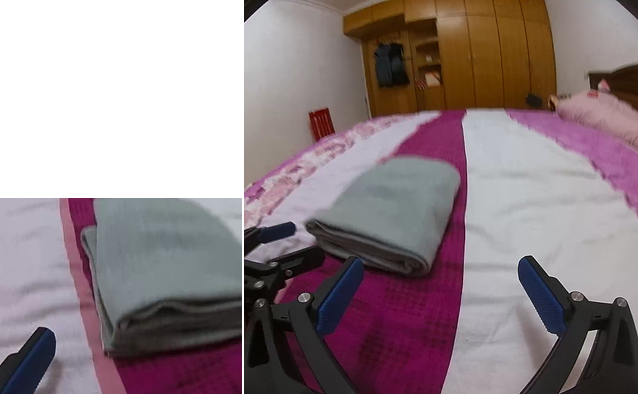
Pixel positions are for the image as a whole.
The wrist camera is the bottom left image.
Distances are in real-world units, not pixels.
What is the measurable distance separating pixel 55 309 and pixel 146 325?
0.234 ft

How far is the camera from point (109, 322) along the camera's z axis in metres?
0.137

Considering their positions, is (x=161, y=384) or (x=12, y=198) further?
(x=12, y=198)

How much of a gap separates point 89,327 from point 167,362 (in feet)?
0.183

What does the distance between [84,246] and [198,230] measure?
111 millimetres

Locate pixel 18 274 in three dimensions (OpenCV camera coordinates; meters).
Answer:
(-0.090, -0.016, 0.185)

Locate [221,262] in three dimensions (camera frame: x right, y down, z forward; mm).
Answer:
(80, -26, 167)

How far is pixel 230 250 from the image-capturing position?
18.1 centimetres

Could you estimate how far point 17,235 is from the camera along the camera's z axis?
22.9 centimetres

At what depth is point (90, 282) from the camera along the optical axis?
0.609 ft

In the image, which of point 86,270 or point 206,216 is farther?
point 206,216

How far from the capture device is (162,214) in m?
0.212

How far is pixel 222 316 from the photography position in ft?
0.445

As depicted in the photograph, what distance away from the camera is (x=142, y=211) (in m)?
0.213

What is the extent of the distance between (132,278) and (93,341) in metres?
0.048

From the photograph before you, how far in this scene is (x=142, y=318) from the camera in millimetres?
123

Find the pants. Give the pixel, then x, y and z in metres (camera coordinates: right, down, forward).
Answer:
[173, 264], at (0.037, -0.023, 0.160)

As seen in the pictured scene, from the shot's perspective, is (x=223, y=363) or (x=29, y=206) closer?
(x=223, y=363)
